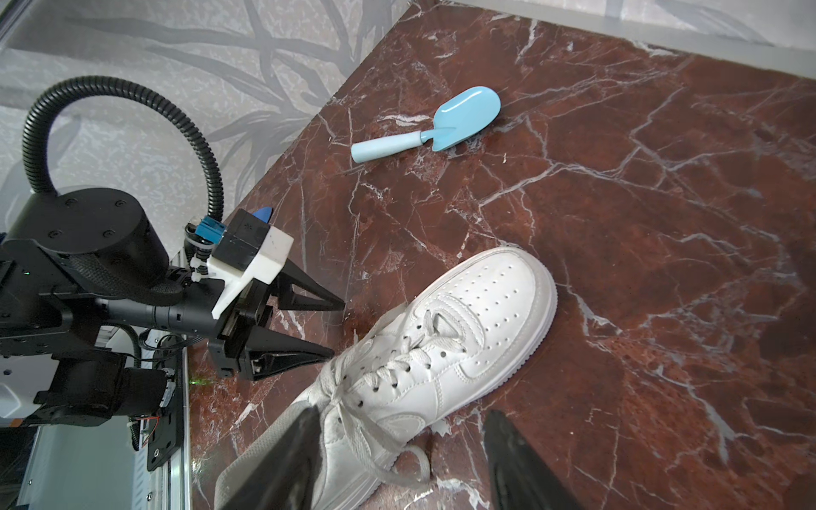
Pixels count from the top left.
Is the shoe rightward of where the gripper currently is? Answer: yep
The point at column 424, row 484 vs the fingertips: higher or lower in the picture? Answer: lower
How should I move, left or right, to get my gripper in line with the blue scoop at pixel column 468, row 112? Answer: right
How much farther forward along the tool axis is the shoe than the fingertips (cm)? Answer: about 8.7 cm
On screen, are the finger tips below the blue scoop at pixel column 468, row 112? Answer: yep
